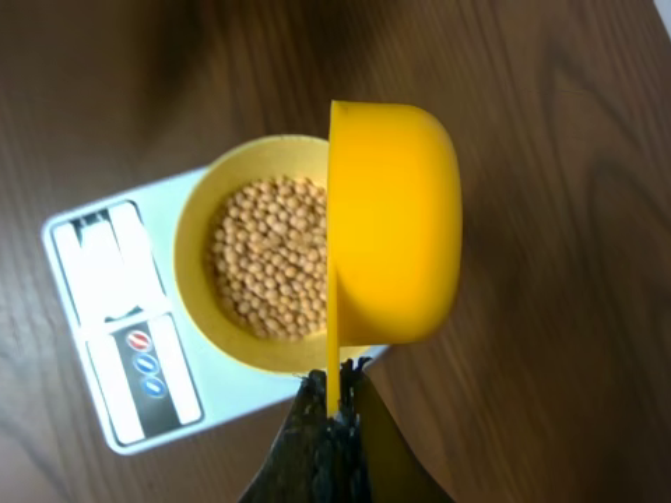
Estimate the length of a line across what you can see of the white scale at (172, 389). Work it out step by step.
True span: about 15.3 cm
Edges: (127, 190), (209, 428)
Apparent span = sqrt((209 - 127)^2 + (428 - 190)^2) = 252 px
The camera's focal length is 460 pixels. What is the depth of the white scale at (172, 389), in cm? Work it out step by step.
Distance from the camera = focal length * true span / apparent span = 460 * 15.3 / 252 = 27.9 cm
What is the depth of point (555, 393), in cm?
32.2
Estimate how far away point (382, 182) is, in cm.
9.0
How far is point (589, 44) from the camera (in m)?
0.348
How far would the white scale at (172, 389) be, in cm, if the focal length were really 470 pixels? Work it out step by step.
Distance from the camera = focal length * true span / apparent span = 470 * 15.3 / 252 = 28.5 cm
